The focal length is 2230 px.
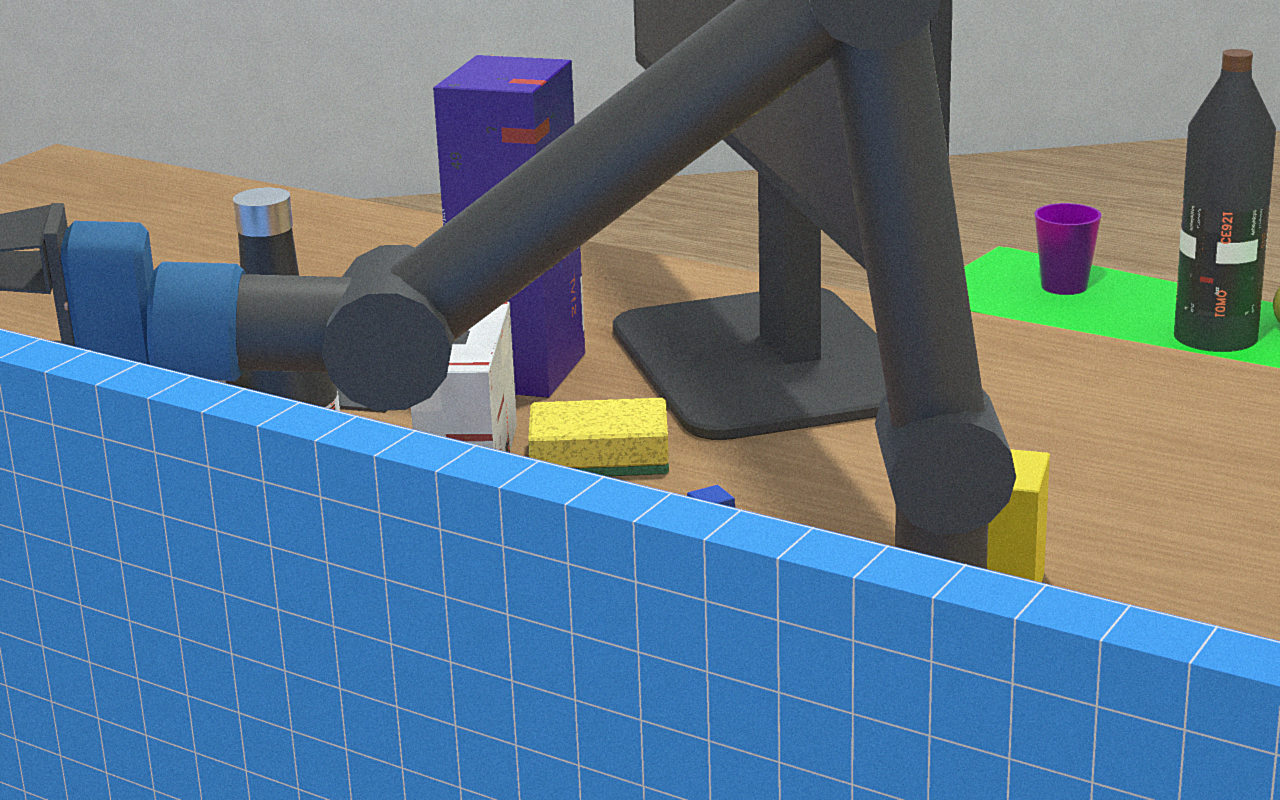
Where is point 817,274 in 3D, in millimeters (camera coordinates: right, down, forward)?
(119, -84, 1494)

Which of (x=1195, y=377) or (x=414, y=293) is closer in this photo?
(x=414, y=293)

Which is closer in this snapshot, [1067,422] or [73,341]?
[73,341]

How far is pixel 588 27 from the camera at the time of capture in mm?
4197

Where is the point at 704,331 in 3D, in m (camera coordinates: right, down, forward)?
(0.045, -0.048, 1.573)

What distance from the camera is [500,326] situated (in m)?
1.386

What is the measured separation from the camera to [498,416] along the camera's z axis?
1367 mm

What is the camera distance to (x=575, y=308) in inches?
60.49

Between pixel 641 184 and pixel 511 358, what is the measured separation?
1.464 ft

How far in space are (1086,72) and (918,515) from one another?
346.3cm

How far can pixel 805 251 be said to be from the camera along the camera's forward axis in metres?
1.485

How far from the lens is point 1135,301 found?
2.491 metres

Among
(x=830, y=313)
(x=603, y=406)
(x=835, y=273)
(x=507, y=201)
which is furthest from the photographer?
(x=835, y=273)

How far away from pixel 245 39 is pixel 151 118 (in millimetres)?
232

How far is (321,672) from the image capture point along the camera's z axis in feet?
2.258

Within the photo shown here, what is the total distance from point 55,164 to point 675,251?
2028mm

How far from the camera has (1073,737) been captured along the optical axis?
548 millimetres

